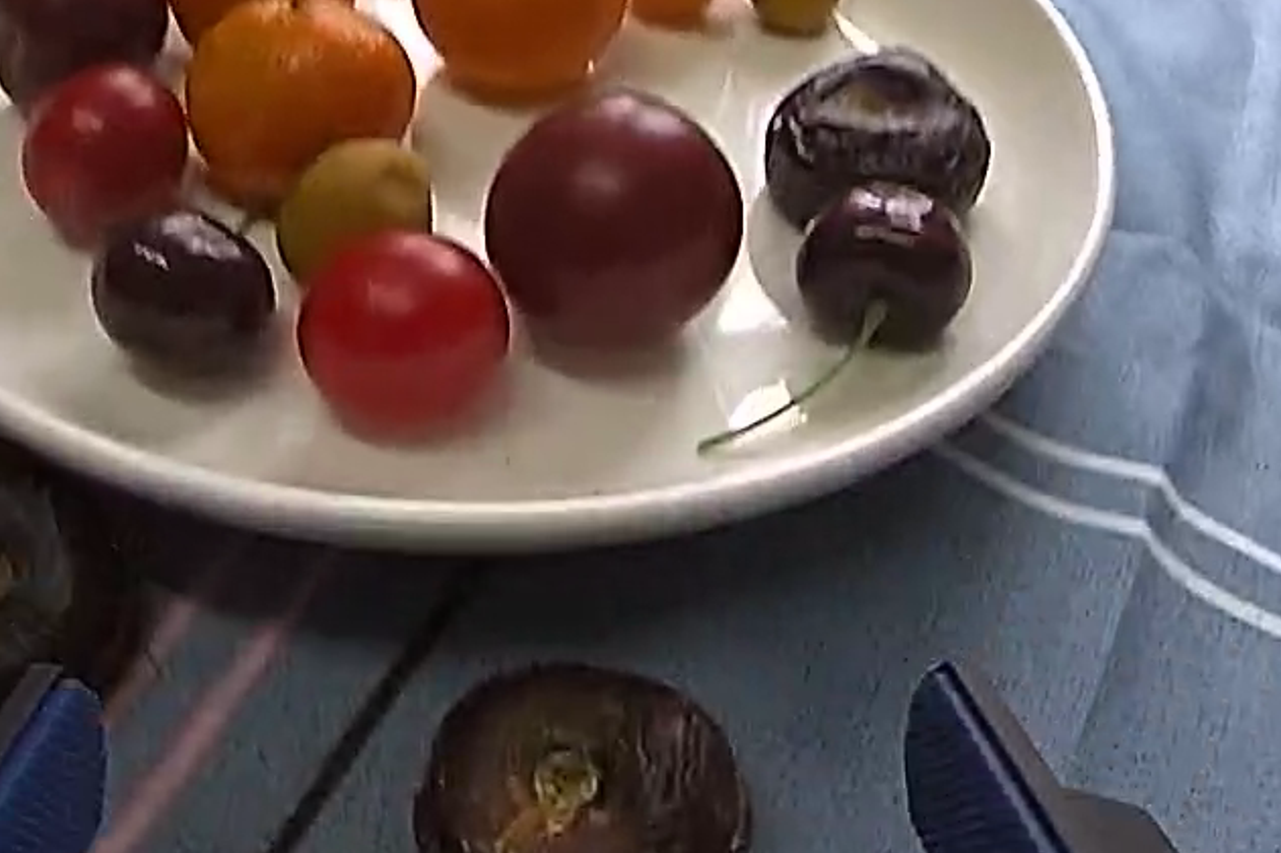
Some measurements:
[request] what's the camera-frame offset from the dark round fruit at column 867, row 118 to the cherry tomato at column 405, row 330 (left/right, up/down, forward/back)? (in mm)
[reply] left by 82, down by 40 and back by 42
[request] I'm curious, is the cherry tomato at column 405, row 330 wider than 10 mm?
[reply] Yes.
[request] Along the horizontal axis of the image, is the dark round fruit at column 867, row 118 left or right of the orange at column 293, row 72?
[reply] right
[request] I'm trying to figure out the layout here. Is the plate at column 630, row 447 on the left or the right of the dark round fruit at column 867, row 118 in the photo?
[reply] left
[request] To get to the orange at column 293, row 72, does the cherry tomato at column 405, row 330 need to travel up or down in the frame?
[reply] up
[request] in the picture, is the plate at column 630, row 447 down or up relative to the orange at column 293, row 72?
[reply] down
